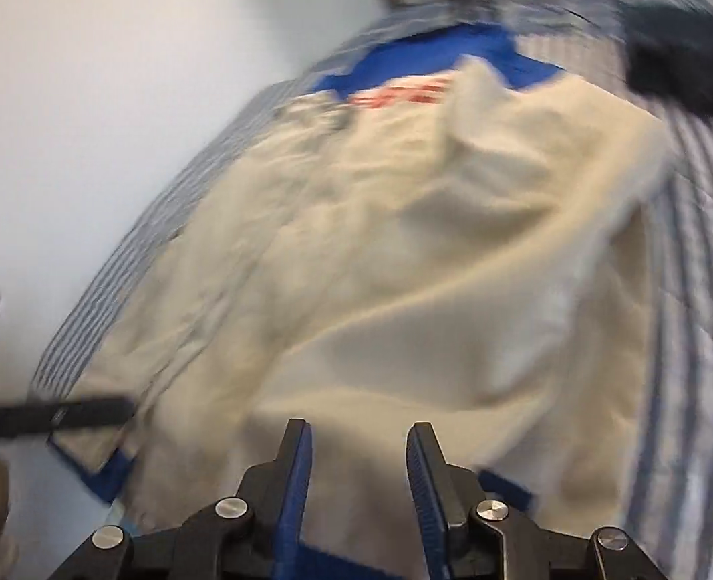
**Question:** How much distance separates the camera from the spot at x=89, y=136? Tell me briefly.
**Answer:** Approximately 0.542 meters.

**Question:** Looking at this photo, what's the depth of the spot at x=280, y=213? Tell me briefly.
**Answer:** Maybe 0.400 meters.

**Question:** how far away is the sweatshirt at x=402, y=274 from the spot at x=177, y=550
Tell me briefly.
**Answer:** 0.235 meters or so.

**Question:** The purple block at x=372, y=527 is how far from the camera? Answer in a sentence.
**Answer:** I can't answer that: there isn't a purple block in the photo.

